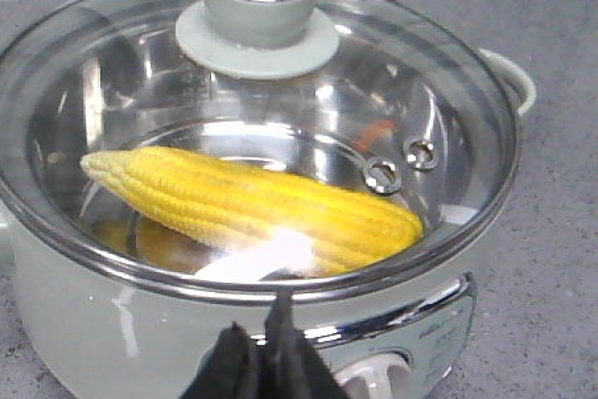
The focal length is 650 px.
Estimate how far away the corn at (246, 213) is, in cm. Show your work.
True size ≈ 4.1 cm
Opposite edges: (237, 249), (259, 168)
Size in pixels = √((259 − 237)² + (249 − 168)²) = 84 px
Distance from the camera = focal length × true size ÷ size in pixels = 650 × 4.1 ÷ 84 = 31.7 cm
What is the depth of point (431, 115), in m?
0.32
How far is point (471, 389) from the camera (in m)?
0.35
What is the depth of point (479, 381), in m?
0.35
